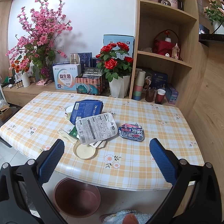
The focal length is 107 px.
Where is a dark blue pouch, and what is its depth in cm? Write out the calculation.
Position in the image: (86, 110)
Endpoints: (70, 115), (102, 101)
Size in the image = √((102 - 70)² + (115 - 101)²) = 35 px
Actual size ≈ 17.5 cm
Distance from the camera = focal length × actual size / size in the image = 107 × 17.5 / 35 = 53.5 cm
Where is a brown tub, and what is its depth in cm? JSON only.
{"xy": [77, 198], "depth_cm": 54.6}
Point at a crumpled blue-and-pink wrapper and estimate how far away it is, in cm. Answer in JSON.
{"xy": [131, 132], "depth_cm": 47.3}
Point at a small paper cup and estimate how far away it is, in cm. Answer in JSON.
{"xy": [69, 112], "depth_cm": 53.3}
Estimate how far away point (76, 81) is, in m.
0.80
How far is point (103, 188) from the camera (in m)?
0.65
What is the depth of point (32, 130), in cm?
46.4
